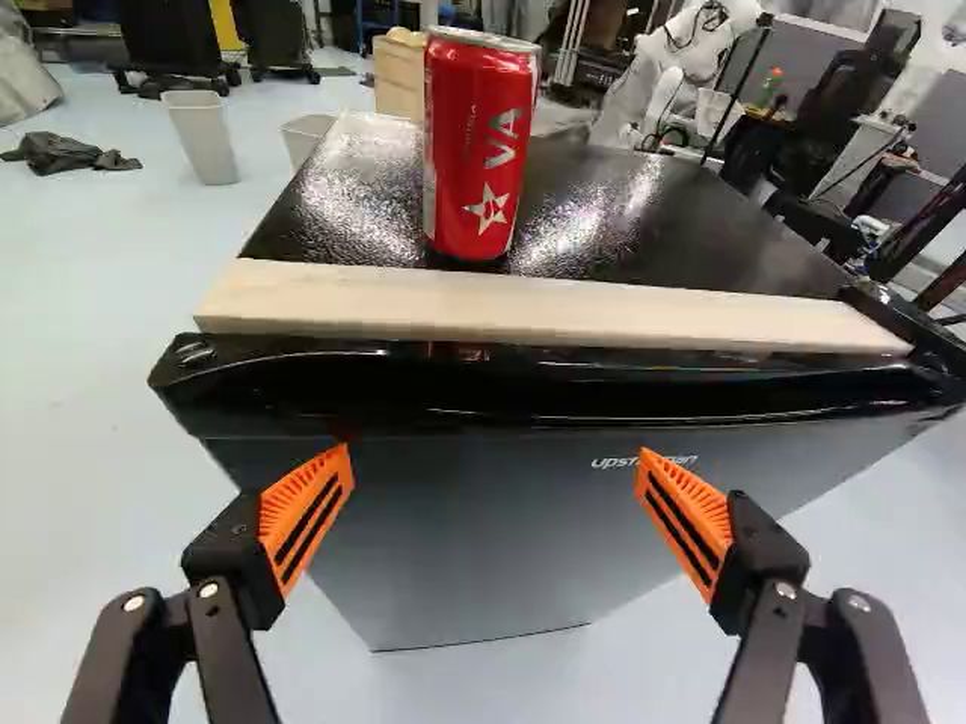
Operator: Determine whether the red drink can is wider than 3 inches.
Robot: Nope.
Operator: what is distance between the red drink can and the pale wooden strip
Robot: 3.6 inches.
